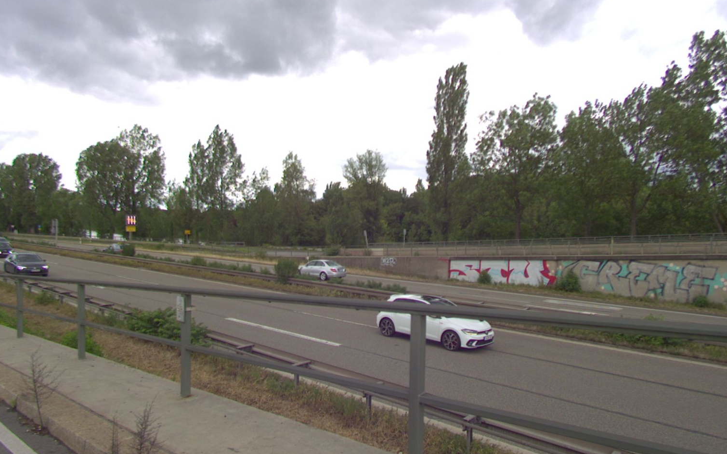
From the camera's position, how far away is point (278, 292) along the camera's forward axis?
27505mm

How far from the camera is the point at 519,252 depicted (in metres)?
40.9

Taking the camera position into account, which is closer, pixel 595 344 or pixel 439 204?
pixel 595 344

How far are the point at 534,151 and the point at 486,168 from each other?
28.8 ft

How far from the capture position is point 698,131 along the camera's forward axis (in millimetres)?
33614

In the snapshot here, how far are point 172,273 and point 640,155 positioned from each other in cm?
3376

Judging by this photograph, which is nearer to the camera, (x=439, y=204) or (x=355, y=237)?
(x=439, y=204)

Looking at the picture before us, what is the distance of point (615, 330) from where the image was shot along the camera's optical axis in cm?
1694

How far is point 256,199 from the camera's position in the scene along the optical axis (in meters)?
76.4

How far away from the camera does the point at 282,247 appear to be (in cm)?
7417

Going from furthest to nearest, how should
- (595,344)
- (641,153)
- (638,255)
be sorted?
(638,255)
(641,153)
(595,344)

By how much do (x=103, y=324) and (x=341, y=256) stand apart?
38429 mm

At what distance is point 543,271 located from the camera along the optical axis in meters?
33.2

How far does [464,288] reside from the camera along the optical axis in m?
34.0

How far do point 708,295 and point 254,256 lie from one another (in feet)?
161

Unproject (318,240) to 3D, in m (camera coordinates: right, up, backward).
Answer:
(-6.93, -1.95, -71.99)

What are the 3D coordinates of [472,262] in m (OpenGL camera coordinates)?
(8.16, -2.66, -36.61)

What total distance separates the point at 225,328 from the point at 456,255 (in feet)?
100

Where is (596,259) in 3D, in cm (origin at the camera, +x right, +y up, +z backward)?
(1474, -200, -3104)

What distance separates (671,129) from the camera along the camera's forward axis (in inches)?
1331

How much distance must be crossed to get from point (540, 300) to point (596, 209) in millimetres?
25575

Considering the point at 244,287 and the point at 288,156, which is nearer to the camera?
the point at 244,287

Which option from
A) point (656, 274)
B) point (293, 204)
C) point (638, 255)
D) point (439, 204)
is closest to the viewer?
point (656, 274)
